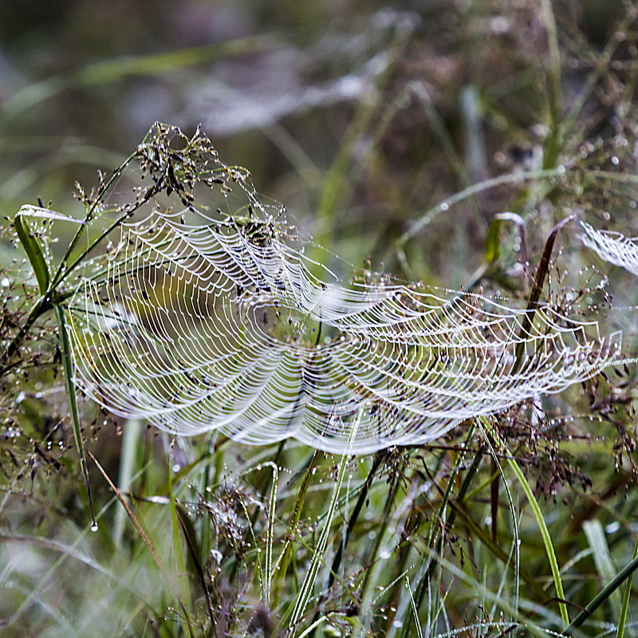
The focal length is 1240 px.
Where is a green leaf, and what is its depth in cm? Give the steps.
Position in the image: (33, 254)
Edges: (17, 215), (47, 289)
Apparent span = √((47 − 17)² + (289 − 215)²) = 80 px
Actual span ≈ 3.8 cm
Depth = focal length × actual span / apparent span = 1240 × 3.8 / 80 = 58.9 cm
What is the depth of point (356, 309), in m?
0.703
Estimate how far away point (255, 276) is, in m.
0.679
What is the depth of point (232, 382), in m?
0.738
